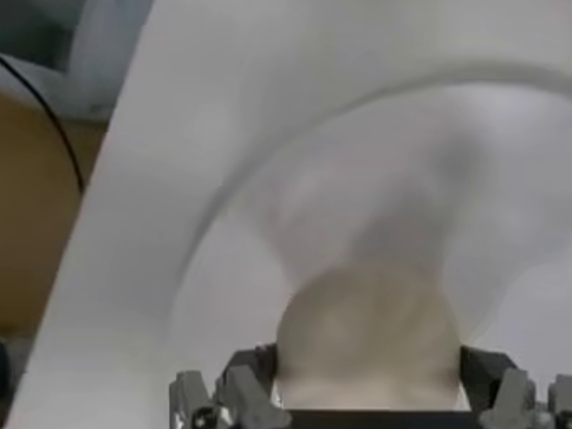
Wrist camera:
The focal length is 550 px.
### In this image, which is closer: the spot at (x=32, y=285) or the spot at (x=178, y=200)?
spot at (x=178, y=200)

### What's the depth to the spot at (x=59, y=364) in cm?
30.9

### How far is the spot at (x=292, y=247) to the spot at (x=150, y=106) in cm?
11.2

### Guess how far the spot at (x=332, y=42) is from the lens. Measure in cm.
30.4

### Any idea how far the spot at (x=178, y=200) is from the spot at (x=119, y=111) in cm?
5.9

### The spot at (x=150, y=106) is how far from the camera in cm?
31.2

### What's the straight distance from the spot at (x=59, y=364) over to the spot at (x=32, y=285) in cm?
88.5

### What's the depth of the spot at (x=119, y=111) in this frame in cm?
31.4

